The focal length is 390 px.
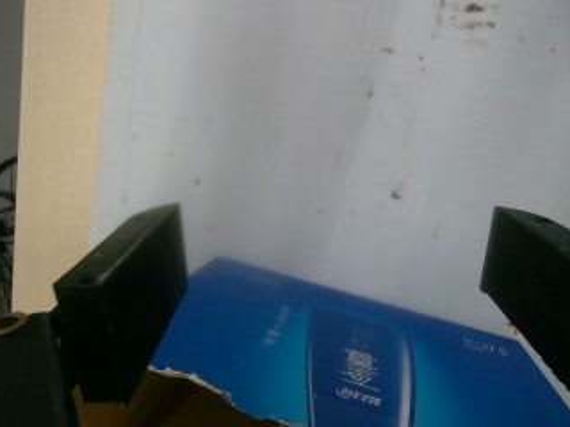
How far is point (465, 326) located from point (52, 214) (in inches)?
14.79

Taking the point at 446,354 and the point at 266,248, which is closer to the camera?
the point at 446,354

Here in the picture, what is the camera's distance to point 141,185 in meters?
0.325

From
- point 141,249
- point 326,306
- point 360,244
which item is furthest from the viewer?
point 360,244

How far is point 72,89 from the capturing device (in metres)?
0.340

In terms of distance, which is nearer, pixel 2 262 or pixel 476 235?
pixel 476 235

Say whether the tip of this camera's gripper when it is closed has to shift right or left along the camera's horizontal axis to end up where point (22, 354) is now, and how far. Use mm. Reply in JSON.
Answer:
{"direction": "left", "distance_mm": 53}

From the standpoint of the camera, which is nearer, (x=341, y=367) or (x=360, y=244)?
(x=341, y=367)

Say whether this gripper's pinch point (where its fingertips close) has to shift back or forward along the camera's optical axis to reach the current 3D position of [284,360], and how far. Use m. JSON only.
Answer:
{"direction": "forward", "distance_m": 0.082}

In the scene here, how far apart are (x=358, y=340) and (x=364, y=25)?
212mm

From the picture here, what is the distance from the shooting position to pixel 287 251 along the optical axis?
31.1 centimetres

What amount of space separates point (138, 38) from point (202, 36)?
53mm

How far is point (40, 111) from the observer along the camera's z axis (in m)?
0.350

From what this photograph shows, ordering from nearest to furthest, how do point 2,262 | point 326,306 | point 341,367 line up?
point 341,367 → point 326,306 → point 2,262

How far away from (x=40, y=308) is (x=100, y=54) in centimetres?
25.3

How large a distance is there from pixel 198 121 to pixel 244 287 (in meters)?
0.134

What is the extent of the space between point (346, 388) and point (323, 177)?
157 millimetres

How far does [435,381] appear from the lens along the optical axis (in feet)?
0.683

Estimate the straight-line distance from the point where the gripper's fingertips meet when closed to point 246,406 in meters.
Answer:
0.089

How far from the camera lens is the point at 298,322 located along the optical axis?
0.778ft

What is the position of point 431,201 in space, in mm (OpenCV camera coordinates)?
(108, -9, 282)

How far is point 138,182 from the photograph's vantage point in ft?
1.066

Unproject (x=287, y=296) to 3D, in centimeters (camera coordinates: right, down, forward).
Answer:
(0.2, 5.9, 27.4)

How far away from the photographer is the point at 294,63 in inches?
11.13

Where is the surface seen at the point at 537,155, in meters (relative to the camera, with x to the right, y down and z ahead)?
(0.176, -0.040, 0.263)

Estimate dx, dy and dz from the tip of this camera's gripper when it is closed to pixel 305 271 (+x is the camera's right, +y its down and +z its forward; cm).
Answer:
(0.4, 3.9, 19.8)

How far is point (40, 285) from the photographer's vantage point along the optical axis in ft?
1.266
